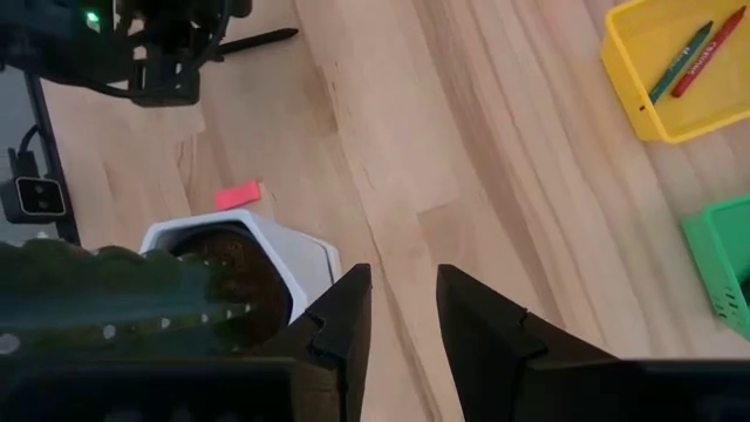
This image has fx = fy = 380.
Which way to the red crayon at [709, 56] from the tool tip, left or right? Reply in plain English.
To bring the tool in line with the red crayon at [709, 56], nudge it right.
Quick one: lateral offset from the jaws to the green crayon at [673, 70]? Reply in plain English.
I need to move sideways to line up with the green crayon at [673, 70], and the move is 9.7in right.
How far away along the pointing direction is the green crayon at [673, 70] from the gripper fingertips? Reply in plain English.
The fingertips would draw level with the green crayon at [673, 70] after a forward move of 9.9in.
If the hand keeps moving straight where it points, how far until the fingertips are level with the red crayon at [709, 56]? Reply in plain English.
The forward distance from the fingertips along the gripper's pointing direction to the red crayon at [709, 56] is 9.8in.
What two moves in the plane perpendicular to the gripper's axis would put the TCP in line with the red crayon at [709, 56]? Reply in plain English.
The alignment correction needed for the red crayon at [709, 56] in the end effector's frame is 10.8in right and 2.7in up.
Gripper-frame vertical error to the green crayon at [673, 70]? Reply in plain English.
In the wrist camera image, the vertical offset of the green crayon at [673, 70] from the gripper's pointing line is 2.2in up.
